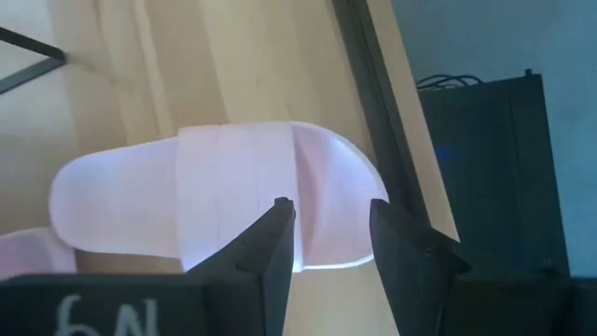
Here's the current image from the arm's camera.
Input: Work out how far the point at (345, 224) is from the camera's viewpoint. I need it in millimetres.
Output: ~201 mm
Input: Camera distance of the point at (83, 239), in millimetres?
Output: ~230 mm
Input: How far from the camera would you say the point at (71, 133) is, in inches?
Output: ~10.6 in
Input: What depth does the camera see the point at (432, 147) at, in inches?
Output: ~8.0 in
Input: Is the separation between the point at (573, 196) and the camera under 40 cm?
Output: nope
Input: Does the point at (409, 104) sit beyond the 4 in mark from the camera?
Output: yep
